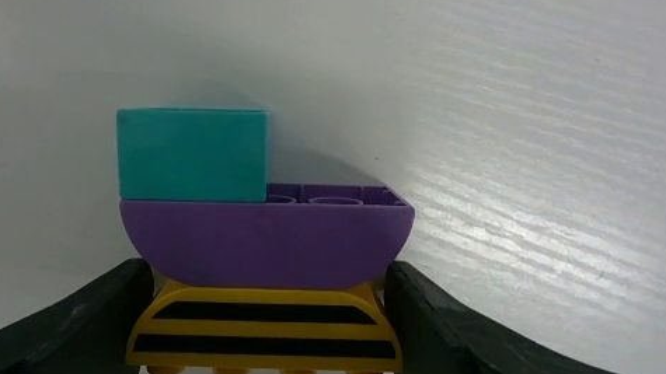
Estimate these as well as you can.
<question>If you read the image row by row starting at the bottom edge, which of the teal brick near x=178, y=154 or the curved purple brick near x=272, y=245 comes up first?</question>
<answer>the curved purple brick</answer>
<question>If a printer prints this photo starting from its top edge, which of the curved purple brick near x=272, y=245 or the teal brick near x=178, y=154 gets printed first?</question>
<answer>the teal brick</answer>
